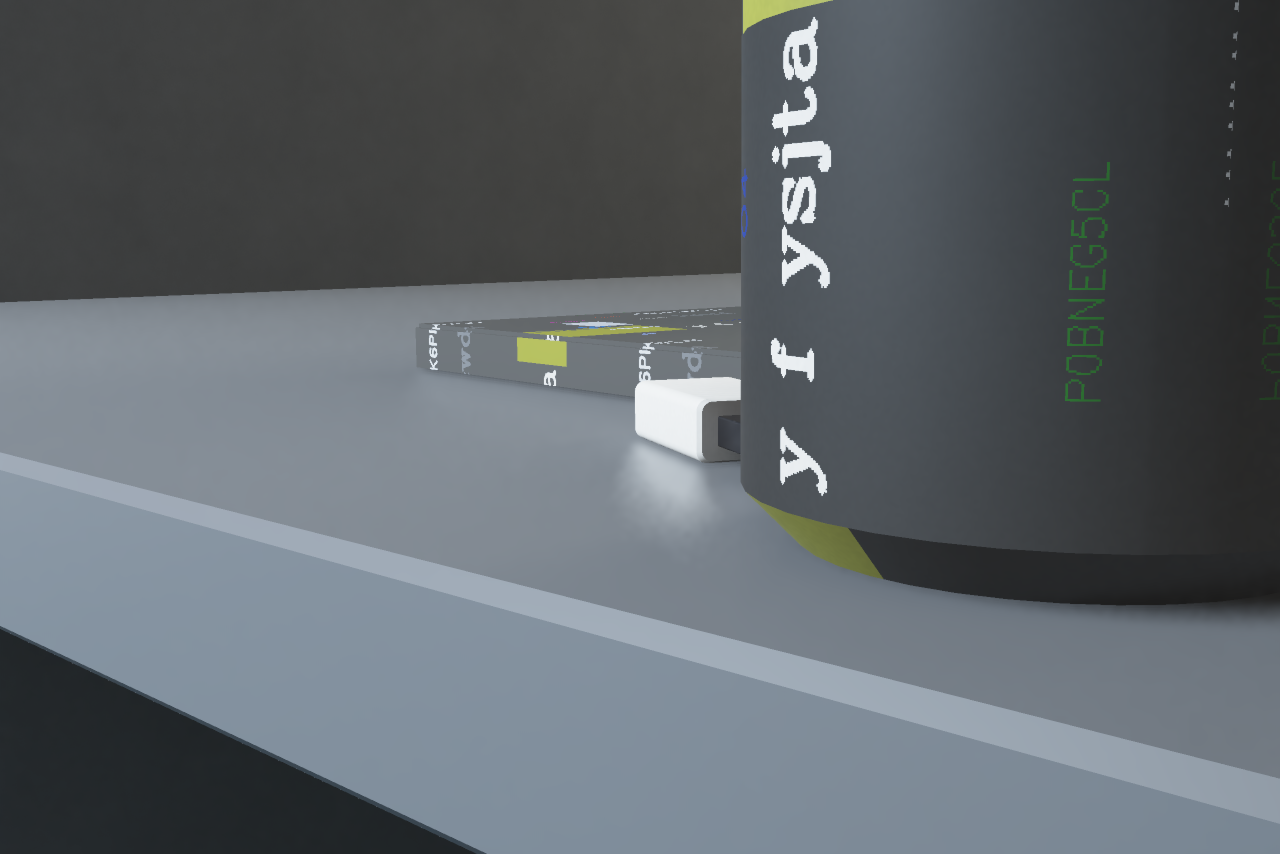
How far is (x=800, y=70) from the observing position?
12.7 cm

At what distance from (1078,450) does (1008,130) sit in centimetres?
2.7

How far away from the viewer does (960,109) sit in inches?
4.53

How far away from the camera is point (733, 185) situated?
1.143 meters

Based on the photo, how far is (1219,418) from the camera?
4.49 inches

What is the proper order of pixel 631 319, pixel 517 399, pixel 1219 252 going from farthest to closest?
1. pixel 631 319
2. pixel 517 399
3. pixel 1219 252

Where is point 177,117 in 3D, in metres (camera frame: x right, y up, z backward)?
(-0.264, 0.177, -0.785)

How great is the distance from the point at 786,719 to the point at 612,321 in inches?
9.58

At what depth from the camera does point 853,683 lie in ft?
0.341

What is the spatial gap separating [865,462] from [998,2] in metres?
0.041

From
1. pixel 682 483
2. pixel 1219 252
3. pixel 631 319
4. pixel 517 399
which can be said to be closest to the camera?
pixel 1219 252

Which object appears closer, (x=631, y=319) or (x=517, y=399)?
(x=517, y=399)

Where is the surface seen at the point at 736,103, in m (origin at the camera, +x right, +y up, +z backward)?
(0.080, 0.267, -1.136)

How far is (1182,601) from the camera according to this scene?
0.401 ft

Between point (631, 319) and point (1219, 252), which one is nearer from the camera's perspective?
point (1219, 252)

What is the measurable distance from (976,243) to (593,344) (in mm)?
175

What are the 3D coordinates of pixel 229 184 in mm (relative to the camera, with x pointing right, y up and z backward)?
(-242, 143, -812)

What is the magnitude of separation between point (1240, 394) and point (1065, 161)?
24mm

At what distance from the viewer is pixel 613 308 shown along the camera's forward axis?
619mm

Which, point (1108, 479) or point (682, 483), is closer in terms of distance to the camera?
point (1108, 479)

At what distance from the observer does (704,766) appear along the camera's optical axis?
11.4cm

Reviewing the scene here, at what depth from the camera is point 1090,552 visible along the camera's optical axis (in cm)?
11.6
